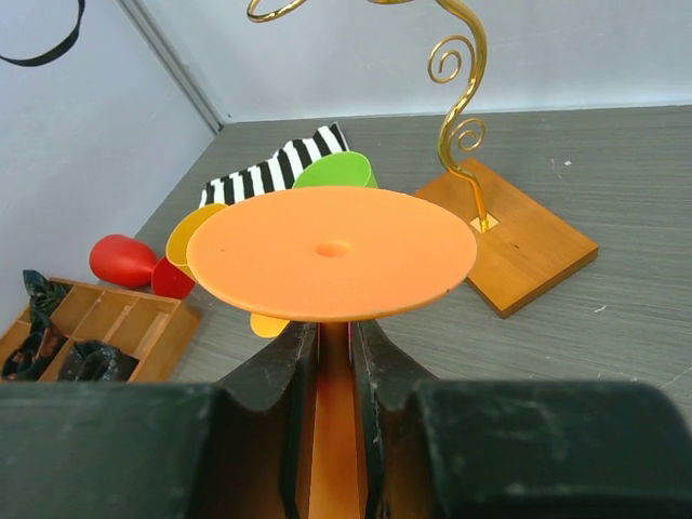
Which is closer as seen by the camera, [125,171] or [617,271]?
[617,271]

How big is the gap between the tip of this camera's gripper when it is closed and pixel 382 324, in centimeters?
34.6

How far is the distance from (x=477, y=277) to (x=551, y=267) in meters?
0.074

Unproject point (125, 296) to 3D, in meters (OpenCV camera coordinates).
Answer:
(-0.320, 0.049, 0.631)

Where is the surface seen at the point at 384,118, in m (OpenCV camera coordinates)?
(0.077, -0.253, 0.734)

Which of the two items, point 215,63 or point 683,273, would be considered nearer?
point 683,273

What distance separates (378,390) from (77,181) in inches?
33.78

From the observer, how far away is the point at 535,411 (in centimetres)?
3.3

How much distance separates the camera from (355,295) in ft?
0.313

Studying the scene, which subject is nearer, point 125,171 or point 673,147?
point 673,147

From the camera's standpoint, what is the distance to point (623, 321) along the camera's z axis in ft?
1.285

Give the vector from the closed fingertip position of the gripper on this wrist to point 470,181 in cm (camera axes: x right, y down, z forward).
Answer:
(13.9, -10.5, 29.4)

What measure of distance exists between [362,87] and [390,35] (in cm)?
11.2

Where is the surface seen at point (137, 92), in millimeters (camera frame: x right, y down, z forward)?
(-401, -340, 833)

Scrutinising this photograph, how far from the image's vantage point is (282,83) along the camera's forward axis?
0.813 m

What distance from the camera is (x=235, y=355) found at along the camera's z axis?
1.780 ft

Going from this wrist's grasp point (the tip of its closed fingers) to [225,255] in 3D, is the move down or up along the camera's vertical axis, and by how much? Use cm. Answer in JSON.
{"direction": "up", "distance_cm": 2.0}

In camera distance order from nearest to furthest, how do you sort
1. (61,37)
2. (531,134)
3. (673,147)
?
1. (673,147)
2. (531,134)
3. (61,37)

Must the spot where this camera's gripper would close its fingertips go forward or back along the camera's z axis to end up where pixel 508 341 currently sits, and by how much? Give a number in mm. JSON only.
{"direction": "forward", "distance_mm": 272}

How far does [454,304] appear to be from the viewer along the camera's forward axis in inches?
18.45

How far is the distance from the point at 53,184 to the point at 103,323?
281mm

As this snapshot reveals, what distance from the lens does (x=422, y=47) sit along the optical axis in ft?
2.073

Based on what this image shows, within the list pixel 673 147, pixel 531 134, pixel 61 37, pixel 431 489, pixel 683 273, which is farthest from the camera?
pixel 61 37

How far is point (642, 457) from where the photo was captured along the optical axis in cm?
3.1

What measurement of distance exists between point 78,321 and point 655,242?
2.570ft

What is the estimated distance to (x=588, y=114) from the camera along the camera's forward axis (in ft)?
1.848

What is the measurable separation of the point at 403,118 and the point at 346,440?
67.0 centimetres
